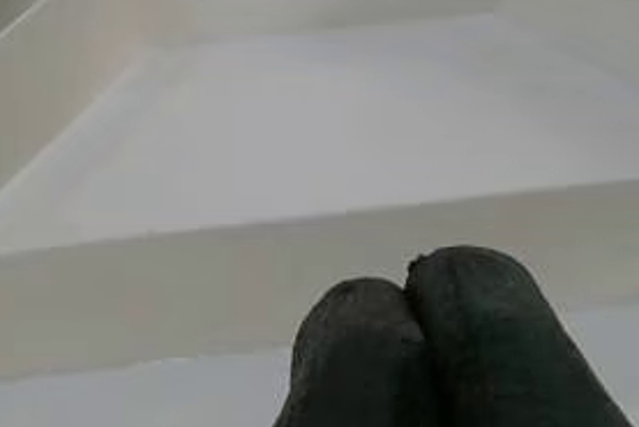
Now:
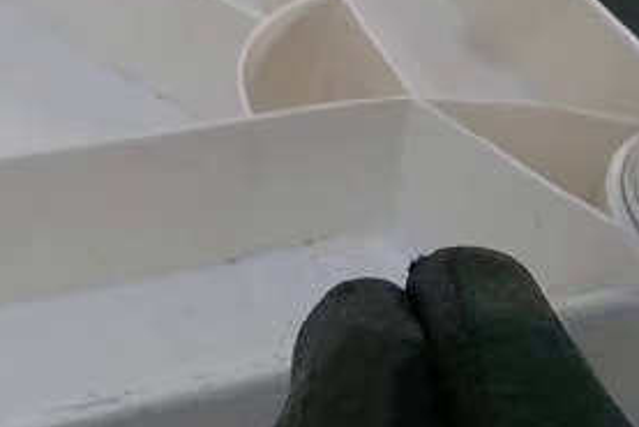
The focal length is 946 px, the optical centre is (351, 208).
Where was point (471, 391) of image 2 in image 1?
on the gripper
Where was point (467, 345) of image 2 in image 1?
on the gripper
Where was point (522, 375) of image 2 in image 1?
on the gripper
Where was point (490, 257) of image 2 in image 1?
on the gripper
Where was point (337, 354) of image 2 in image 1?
on the gripper
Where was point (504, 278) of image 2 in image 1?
on the gripper
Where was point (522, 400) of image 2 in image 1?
on the gripper
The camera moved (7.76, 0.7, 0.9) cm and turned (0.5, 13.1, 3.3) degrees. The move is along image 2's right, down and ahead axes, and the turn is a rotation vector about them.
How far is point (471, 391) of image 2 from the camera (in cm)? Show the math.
Same point in image 1: it moves with the camera, so can't triangulate
Depth ≈ 6.9 cm
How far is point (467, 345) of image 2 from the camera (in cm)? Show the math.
Same point in image 1: it moves with the camera, so can't triangulate
Depth ≈ 7.4 cm
